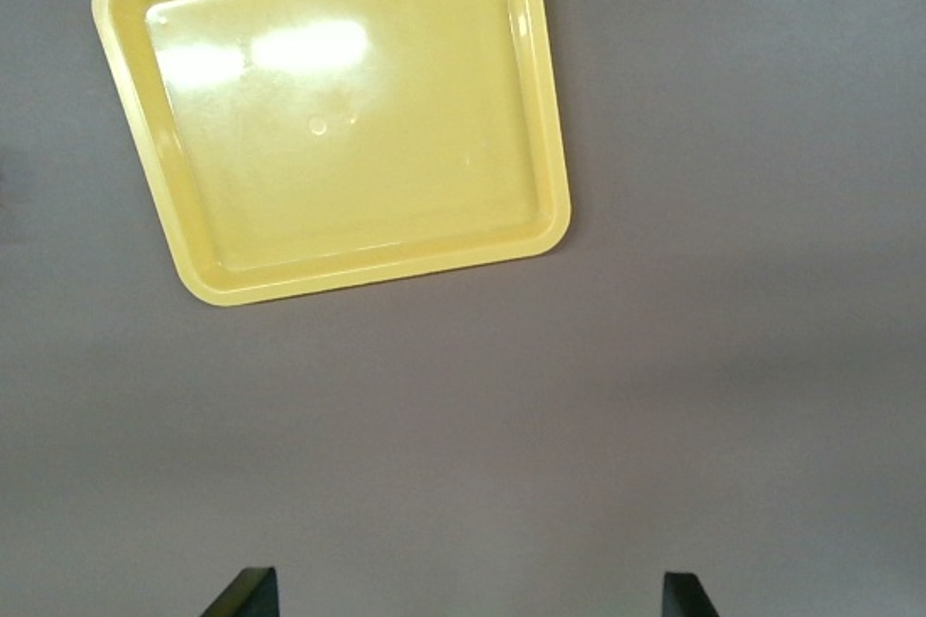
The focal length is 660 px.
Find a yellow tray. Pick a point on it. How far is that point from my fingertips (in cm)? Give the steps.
Where the fingertips would meet: at (477, 585), depth ≈ 16.4 cm
Yellow tray: at (331, 108), depth ≈ 53.4 cm
Forward = object depth - fingertip depth = 53.4 - 16.4 = 37.0 cm
Right of the fingertips ≈ -14.4 cm
Down from the fingertips ≈ -25.7 cm
Distance = sqrt(forward^2 + right^2 + down^2) = sqrt(37.0^2 + (-14.4)^2 + (-25.7)^2) = 47.3 cm
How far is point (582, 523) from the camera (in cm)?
65.6
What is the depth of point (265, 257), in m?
0.57
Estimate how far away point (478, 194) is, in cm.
55.9
